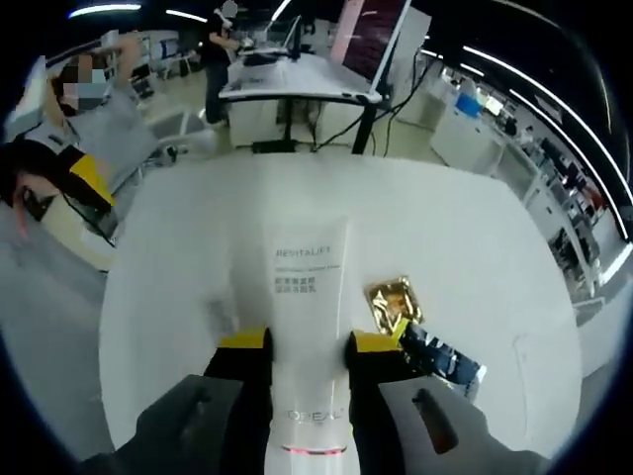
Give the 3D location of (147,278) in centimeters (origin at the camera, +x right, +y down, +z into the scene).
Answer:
(-19.4, 4.7, 18.7)

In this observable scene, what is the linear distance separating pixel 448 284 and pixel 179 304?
336 millimetres

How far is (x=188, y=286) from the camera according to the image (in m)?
0.194

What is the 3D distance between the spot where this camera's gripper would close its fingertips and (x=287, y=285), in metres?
0.045

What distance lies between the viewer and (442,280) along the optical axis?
248mm

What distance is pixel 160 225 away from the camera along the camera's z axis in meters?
0.234

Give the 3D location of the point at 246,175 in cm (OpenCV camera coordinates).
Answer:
(-10.5, -10.1, 31.3)

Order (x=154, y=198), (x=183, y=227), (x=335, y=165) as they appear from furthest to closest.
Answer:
(x=335, y=165), (x=154, y=198), (x=183, y=227)

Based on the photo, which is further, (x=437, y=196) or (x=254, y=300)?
(x=437, y=196)

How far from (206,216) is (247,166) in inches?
4.83

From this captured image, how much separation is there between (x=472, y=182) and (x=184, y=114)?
60.45 inches

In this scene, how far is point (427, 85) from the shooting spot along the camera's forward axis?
7.139 feet

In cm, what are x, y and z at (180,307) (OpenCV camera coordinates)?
(-13.8, 7.1, 17.9)

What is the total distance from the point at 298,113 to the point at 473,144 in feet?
6.074

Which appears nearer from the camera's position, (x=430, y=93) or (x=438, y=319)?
(x=438, y=319)

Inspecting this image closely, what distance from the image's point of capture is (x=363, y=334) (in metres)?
0.098

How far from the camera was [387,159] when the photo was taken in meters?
0.417

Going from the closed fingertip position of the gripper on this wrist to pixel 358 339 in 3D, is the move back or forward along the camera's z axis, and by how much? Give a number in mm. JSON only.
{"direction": "back", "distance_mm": 35}

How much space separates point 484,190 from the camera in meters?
0.460

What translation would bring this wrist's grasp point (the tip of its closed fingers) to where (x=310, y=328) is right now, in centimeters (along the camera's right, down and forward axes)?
(-1.3, -1.1, -2.9)

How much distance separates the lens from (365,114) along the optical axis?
46.0 cm

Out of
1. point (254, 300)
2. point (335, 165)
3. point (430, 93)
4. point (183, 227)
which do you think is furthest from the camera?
point (430, 93)

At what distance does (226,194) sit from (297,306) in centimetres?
23.7

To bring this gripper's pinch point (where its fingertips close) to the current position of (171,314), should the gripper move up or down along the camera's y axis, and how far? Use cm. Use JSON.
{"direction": "down", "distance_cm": 2.3}

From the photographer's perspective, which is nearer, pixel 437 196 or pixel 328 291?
pixel 328 291

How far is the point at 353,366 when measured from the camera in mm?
79

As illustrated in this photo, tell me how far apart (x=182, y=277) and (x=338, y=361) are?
19.1 centimetres
